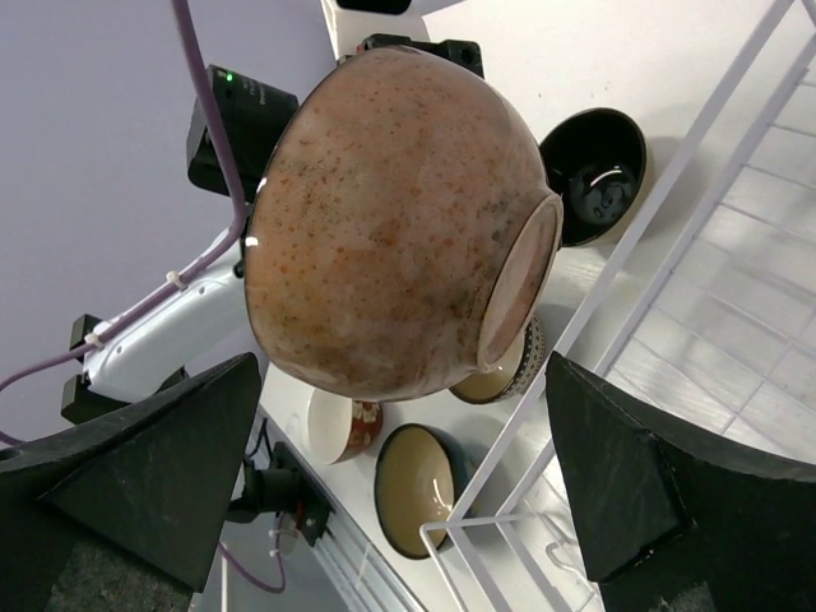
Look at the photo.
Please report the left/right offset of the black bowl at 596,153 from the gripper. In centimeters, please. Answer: 15.4 centimeters to the right
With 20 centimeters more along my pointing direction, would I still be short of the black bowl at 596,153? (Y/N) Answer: Y
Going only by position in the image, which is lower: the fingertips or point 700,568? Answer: point 700,568
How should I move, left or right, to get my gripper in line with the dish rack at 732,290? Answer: right
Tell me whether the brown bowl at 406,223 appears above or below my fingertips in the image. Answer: above
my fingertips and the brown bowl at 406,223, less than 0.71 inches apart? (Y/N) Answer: N
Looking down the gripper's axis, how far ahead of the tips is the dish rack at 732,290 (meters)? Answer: ~0.152 meters
